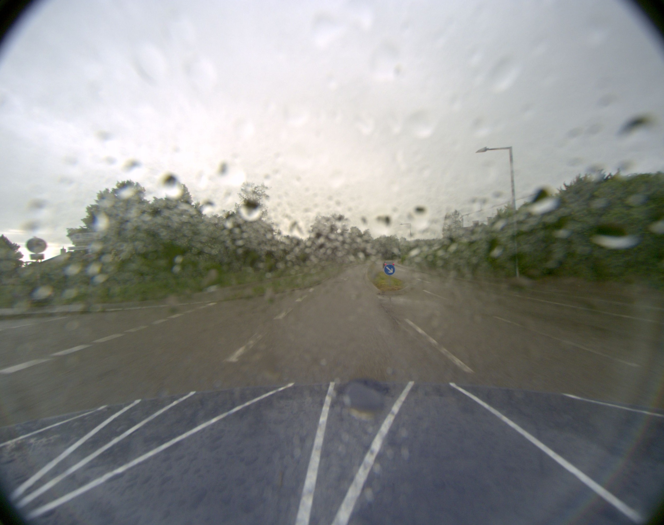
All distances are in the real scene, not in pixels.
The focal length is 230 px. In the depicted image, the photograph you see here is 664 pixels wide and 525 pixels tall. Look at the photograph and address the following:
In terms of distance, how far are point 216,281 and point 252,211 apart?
8.19m

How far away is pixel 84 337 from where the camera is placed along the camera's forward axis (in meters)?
5.52

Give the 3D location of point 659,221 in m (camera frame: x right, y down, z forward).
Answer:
(11.07, -1.49, 7.92)

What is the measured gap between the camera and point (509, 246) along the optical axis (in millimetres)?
14726

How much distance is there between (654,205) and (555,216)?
141 inches

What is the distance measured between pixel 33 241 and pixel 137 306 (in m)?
4.39

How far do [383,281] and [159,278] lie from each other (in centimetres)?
1440

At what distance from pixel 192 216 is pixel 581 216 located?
1073 inches

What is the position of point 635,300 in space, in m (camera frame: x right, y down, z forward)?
(10.29, 1.20, 7.94)

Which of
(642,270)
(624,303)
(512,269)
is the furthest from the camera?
(512,269)

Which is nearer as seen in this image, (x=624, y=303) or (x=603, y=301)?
(x=624, y=303)

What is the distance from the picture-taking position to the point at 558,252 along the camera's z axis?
37.5ft

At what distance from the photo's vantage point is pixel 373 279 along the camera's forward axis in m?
19.8

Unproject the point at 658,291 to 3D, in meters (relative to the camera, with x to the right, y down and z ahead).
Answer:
(10.81, 0.89, 7.75)

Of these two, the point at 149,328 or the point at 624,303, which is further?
the point at 624,303

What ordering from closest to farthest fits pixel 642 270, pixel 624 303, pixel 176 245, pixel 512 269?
pixel 624 303 < pixel 642 270 < pixel 512 269 < pixel 176 245

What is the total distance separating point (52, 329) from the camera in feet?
20.5

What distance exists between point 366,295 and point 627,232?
9.89 meters

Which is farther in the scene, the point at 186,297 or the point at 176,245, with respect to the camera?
the point at 176,245

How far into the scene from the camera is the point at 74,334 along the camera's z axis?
228 inches

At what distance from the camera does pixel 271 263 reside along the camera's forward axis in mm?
30096

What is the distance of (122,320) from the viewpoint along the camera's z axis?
724cm

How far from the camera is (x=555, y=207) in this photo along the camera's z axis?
13150 millimetres
